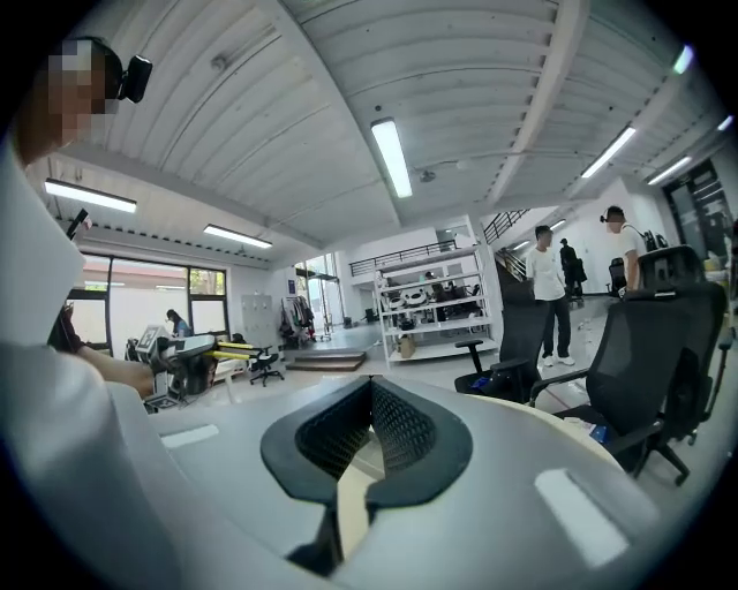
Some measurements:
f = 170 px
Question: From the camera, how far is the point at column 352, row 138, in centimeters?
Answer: about 144.8 centimeters

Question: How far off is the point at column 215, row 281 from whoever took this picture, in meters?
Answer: about 3.278 meters

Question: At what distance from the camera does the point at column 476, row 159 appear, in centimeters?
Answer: about 182.8 centimeters

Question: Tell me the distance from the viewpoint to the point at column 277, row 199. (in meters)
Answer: about 2.172 meters

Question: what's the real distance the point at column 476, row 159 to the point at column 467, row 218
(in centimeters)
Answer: about 136.9 centimeters

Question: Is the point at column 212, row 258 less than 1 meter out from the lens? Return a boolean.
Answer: false

